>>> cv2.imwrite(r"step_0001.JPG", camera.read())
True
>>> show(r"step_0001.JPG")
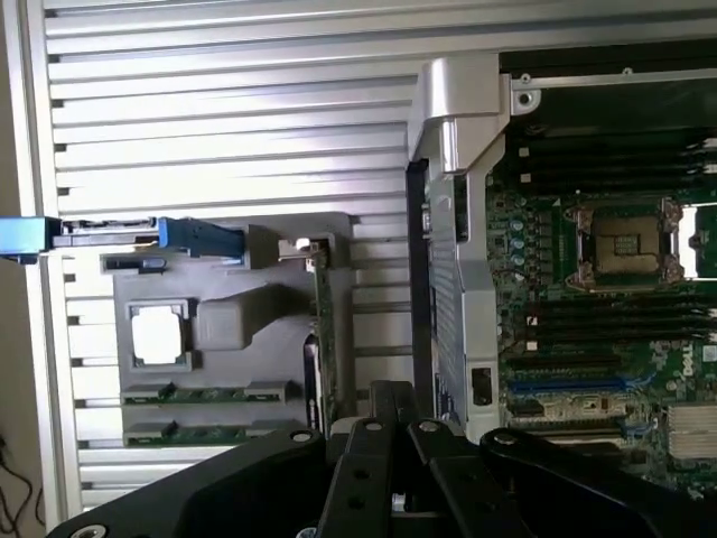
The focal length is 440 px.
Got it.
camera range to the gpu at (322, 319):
32.3 centimetres
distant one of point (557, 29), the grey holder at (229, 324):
point (557, 29)
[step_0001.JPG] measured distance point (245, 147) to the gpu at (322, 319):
18.3 centimetres
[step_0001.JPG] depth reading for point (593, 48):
21.6 centimetres
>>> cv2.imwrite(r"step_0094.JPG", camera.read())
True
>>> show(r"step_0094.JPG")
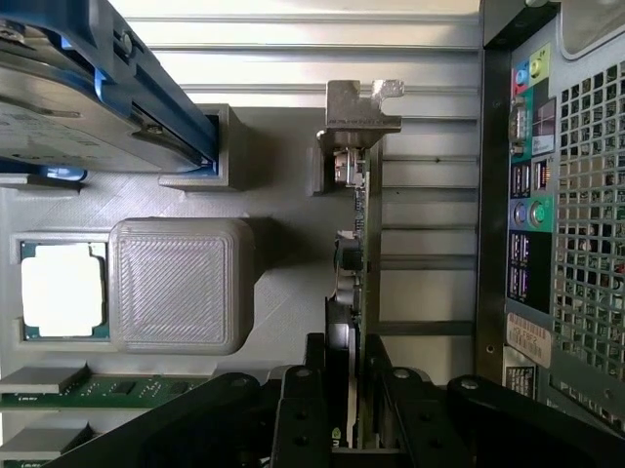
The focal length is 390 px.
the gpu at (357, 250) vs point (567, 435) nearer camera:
point (567, 435)
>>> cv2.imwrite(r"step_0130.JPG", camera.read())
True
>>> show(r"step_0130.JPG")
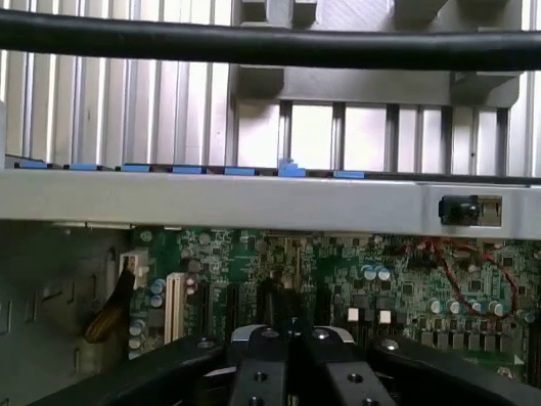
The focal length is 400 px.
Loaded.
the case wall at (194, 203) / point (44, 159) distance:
23.1 centimetres
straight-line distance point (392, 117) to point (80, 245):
23.0 centimetres
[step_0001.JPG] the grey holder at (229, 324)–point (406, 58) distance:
28.0 centimetres
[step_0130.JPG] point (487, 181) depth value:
27.9 centimetres
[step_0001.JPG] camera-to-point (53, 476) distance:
41.8 centimetres
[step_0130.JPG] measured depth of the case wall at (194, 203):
12.9 centimetres
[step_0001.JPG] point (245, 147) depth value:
39.9 centimetres
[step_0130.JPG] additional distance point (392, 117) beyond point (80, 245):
7.6 centimetres
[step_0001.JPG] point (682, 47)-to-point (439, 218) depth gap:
8.0 centimetres
